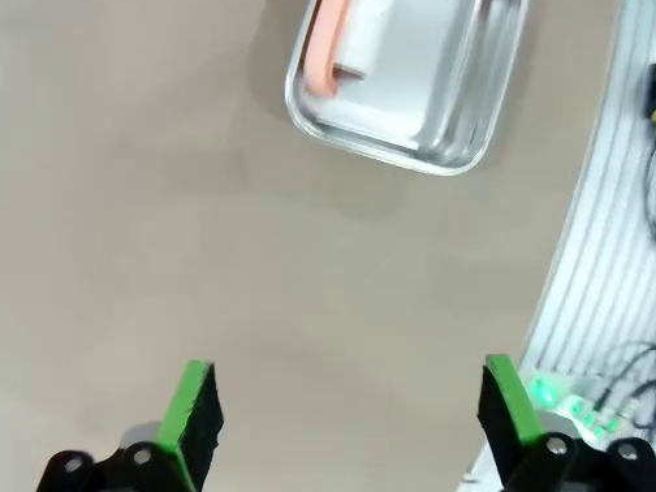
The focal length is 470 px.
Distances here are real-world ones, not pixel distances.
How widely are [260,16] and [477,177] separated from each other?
191 mm

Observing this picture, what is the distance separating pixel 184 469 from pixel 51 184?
0.27 metres

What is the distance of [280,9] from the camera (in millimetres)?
287

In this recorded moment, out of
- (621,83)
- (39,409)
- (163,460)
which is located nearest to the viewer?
(163,460)

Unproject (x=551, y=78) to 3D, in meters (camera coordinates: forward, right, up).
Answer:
(0.322, 0.172, 0.129)

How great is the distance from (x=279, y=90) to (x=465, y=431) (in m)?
0.32

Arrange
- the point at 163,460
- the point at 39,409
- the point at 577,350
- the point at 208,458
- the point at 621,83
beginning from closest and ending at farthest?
the point at 163,460
the point at 208,458
the point at 39,409
the point at 621,83
the point at 577,350

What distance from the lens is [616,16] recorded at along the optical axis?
0.32m

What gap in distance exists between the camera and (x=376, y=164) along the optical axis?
32.2 cm

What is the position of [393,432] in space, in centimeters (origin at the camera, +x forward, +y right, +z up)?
(38.0, 5.5, -15.9)

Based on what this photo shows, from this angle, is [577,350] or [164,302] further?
[577,350]

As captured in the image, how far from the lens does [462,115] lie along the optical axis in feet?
0.99

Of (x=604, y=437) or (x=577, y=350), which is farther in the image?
(x=577, y=350)

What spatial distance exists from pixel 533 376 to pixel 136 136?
0.53 meters

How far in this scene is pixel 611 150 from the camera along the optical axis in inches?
19.70

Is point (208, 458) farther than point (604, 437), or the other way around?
point (604, 437)

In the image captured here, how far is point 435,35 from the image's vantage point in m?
0.30

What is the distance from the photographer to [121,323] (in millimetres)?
325

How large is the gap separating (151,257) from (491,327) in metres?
0.27

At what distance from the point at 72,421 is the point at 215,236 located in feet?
0.68

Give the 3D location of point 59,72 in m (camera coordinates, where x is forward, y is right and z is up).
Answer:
(0.275, -0.186, 0.119)

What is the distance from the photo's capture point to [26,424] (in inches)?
13.21

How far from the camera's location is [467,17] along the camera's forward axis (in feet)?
0.99
